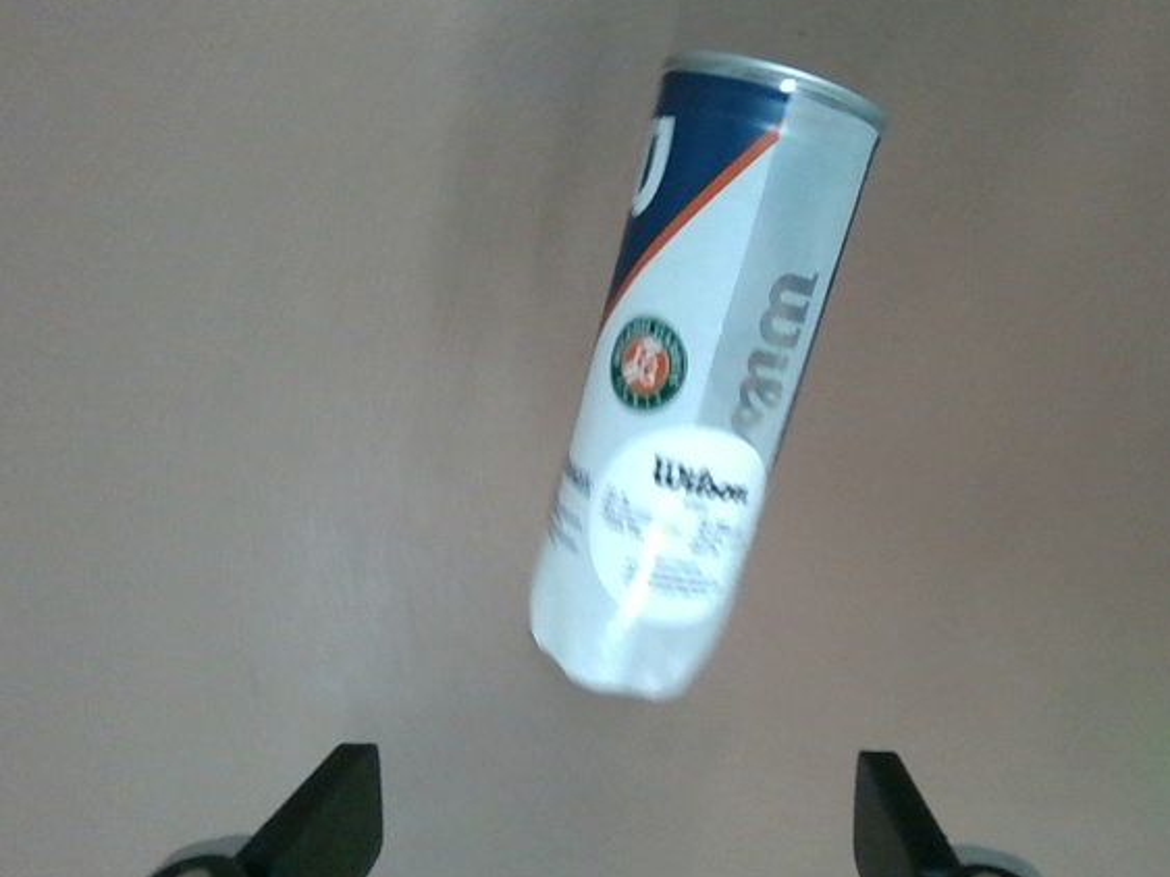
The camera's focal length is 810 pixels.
### Estimate the physical length of the can at pixel 759,146 from the picture.
Roughly 212 mm.

### width check, the can at pixel 759,146 vs 100 mm: is it wider
Return a boolean.
False

